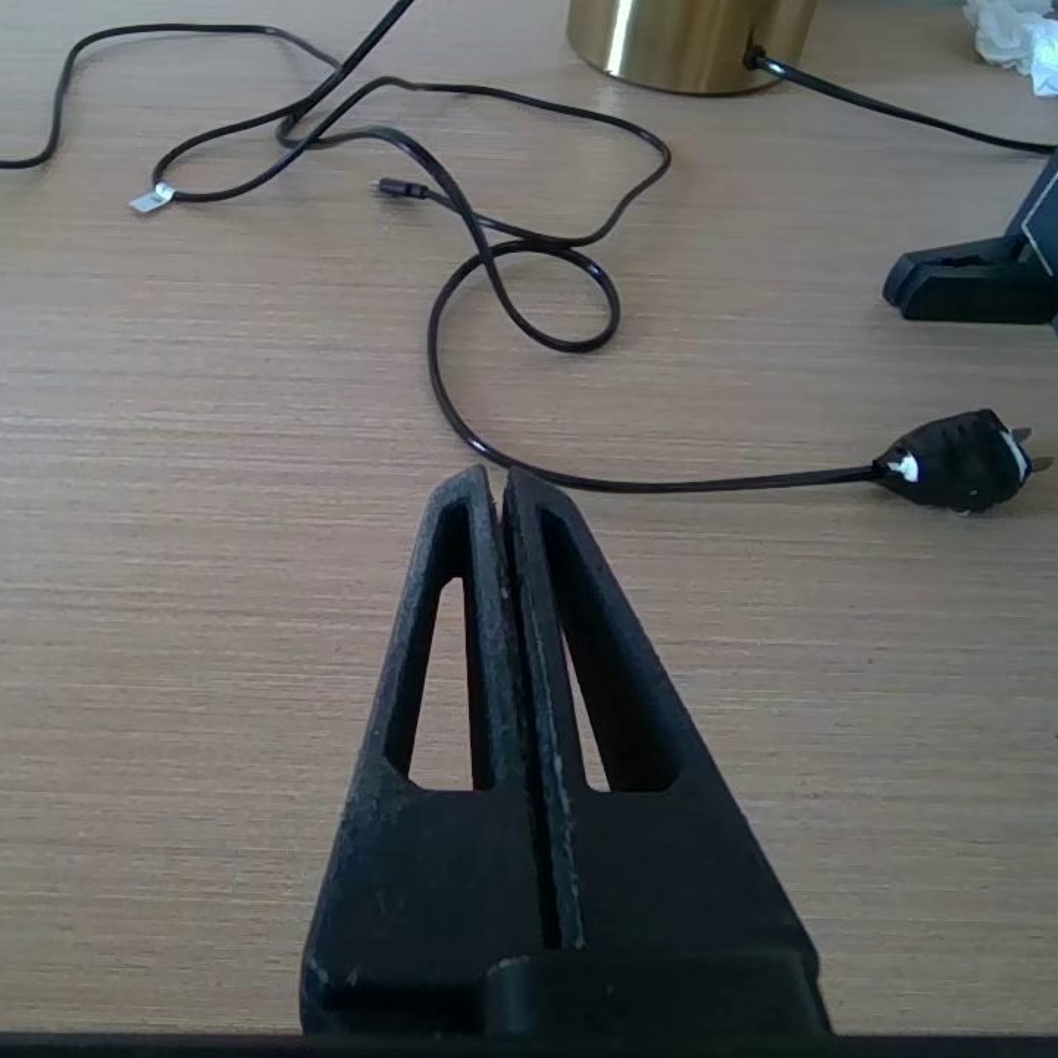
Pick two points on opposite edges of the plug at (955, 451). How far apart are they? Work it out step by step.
Actual span: about 3.2 cm
Opposite edges: (940, 418), (983, 511)
Span in pixels = sqrt((983 - 940)^2 + (511 - 418)^2) = 102 px
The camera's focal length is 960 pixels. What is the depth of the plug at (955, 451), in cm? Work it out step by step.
Distance from the camera = focal length * actual span / span in pixels = 960 * 3.2 / 102 = 30.1 cm
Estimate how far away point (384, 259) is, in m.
0.379
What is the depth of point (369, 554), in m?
0.292
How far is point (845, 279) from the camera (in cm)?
38.1
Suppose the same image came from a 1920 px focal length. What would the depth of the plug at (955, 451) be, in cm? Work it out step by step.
Distance from the camera = focal length * actual span / span in pixels = 1920 * 3.2 / 102 = 60.2 cm
